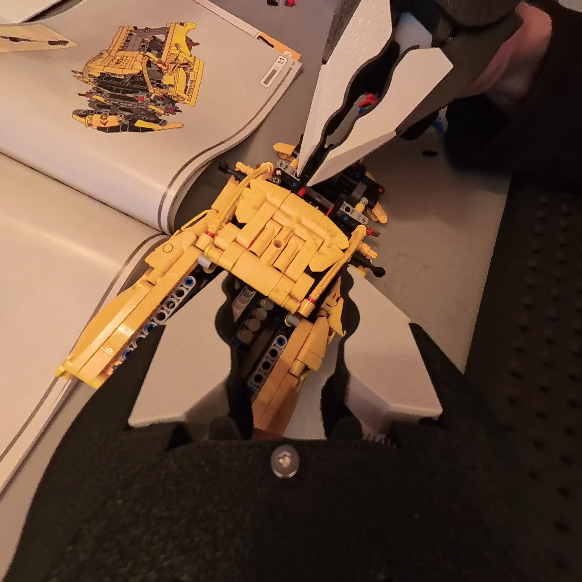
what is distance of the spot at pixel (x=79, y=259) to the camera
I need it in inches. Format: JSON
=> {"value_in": 6.0}
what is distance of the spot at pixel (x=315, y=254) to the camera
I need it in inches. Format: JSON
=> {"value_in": 5.4}
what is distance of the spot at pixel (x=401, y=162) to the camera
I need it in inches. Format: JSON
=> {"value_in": 10.3}
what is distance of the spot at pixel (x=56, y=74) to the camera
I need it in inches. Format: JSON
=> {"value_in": 6.9}
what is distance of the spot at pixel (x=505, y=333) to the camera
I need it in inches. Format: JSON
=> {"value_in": 8.3}
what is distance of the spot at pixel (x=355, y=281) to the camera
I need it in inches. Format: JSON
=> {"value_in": 4.6}
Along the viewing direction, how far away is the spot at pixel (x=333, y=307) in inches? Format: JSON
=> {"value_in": 6.3}
